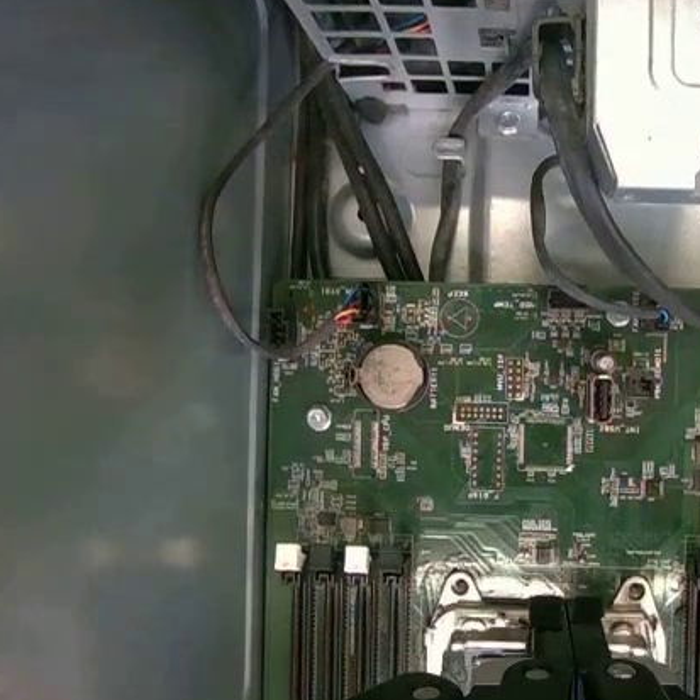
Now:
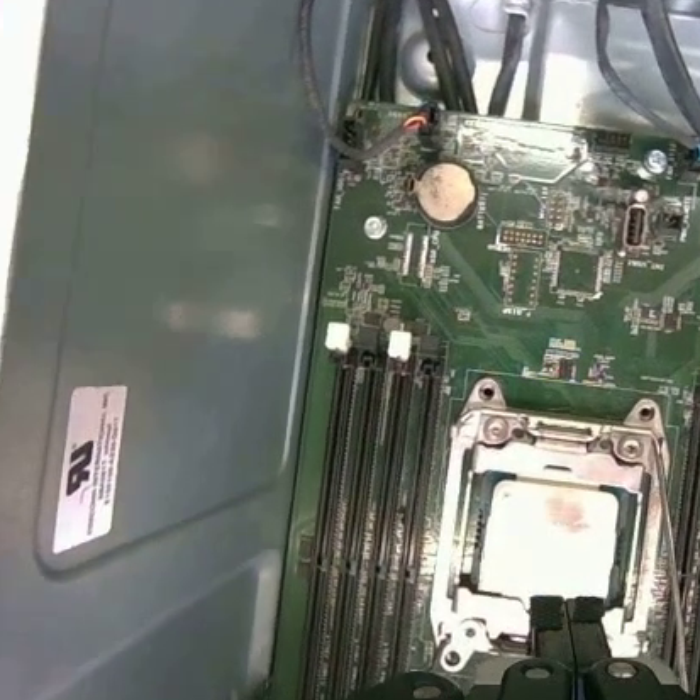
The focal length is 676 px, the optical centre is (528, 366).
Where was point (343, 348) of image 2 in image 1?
[295, 567]
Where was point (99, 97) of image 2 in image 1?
out of view
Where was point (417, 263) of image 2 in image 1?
[369, 453]
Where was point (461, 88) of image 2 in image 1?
[398, 246]
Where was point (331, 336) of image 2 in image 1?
[280, 557]
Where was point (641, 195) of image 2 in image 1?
[606, 362]
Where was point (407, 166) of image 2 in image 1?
[347, 348]
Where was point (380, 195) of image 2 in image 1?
[321, 382]
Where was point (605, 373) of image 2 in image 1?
[587, 552]
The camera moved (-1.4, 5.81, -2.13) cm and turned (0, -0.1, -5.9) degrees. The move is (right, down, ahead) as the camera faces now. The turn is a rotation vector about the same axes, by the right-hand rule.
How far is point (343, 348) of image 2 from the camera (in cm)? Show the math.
Same point in image 1: (295, 567)
Lens distortion: small
Without the rotation = (295, 567) rotated by (0, 0.1, 5.9) degrees = (277, 542)
Parallax in y = 542 - 348 = 194 px
Pixels from centre = 542 - 366 = 176 px
Depth = (focal length * move down - pixels from centre * move ahead) / parallax = (676 * 5.81 - 176 * (-2.13)) / 194 = (3927.56 - (-374.88)) / 194 = 4302.44 / 194 = 22.2 cm
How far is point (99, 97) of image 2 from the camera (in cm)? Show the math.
Same point in image 1: out of view, so can't triangulate
Depth: about 11.1 cm
